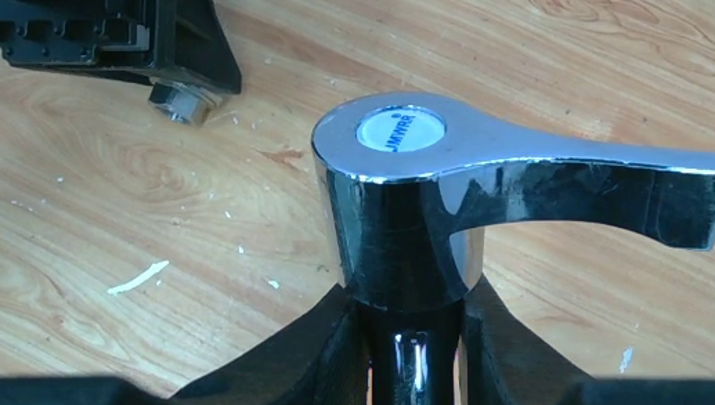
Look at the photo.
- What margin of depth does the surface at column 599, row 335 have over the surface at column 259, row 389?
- Compared with the surface at column 259, row 389, the surface at column 599, row 335 is farther from the lens by 22.5 centimetres.
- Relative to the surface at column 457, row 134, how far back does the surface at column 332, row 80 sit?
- Compared with the surface at column 457, row 134, the surface at column 332, row 80 is farther from the lens by 25.0 centimetres.
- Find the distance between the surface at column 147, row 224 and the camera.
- The surface at column 147, row 224 has a depth from the camera of 34.1 centimetres.
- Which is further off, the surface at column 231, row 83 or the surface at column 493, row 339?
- Between the surface at column 231, row 83 and the surface at column 493, row 339, the greater distance from the camera belongs to the surface at column 231, row 83.
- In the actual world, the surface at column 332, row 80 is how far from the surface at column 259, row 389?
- The distance of the surface at column 332, row 80 from the surface at column 259, row 389 is about 29.0 centimetres.
